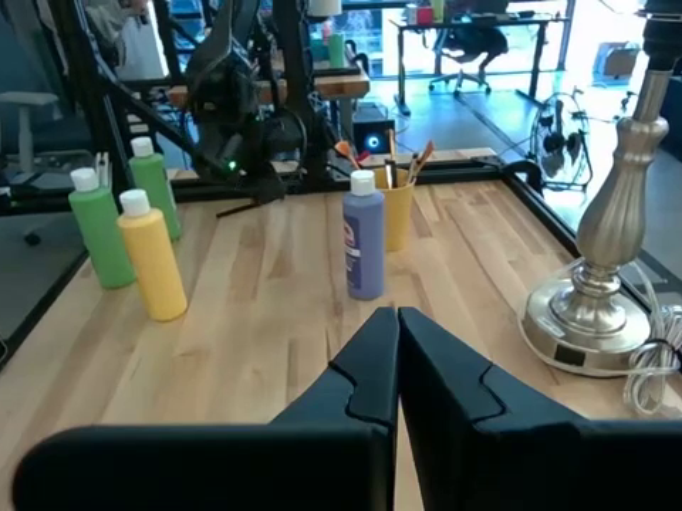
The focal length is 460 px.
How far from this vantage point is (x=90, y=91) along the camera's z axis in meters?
0.765

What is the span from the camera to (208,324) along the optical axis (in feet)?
1.870

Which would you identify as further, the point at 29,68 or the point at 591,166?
the point at 591,166

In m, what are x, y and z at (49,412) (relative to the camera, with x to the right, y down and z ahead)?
(-0.289, 0.156, 0.468)

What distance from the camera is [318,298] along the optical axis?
0.602m

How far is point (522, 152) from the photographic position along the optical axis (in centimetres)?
307.9

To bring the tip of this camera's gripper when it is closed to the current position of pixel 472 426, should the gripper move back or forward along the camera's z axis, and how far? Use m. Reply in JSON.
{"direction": "back", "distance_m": 0.050}

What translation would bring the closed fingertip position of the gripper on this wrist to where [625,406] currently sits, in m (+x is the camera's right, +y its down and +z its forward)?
(0.253, 0.124, 0.312)

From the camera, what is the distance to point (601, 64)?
159.46 inches

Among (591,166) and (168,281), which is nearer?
(168,281)

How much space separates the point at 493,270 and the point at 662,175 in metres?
2.955

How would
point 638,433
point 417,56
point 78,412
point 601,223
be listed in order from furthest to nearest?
1. point 417,56
2. point 78,412
3. point 601,223
4. point 638,433

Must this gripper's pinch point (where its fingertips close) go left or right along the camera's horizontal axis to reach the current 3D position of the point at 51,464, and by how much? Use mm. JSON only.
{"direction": "left", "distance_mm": 37}

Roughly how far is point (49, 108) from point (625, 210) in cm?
254.6

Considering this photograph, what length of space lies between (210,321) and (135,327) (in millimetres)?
91

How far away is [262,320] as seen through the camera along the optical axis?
1.876 ft

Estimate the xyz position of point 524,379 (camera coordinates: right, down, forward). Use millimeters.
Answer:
(187, 126, 462)

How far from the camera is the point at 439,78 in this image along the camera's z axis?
14.214 feet

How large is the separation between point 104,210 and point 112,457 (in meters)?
0.628

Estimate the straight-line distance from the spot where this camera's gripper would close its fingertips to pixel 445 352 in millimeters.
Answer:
29

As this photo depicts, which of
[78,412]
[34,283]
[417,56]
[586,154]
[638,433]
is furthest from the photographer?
[417,56]

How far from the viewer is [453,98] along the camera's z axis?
438.2cm

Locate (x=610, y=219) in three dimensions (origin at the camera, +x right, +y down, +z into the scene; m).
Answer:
(0.250, -0.034, 0.417)

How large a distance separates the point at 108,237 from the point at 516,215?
2.030 ft

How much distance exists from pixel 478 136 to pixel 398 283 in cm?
306.6

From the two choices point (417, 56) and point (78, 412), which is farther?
point (417, 56)

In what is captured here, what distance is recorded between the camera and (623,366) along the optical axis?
438 mm
